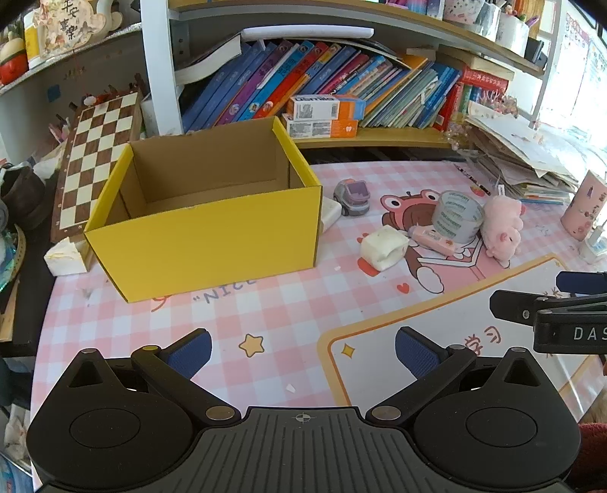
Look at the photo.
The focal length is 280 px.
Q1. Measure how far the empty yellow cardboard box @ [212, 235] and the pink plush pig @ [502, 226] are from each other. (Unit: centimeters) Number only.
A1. 40.4

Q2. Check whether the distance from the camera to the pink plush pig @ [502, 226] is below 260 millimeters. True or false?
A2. False.

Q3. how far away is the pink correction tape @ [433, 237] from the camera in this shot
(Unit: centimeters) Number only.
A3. 37.6

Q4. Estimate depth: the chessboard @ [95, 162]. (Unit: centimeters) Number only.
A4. 34.7

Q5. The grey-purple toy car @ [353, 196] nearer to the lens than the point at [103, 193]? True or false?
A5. False.

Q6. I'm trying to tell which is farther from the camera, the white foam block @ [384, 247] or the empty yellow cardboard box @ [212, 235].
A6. white foam block

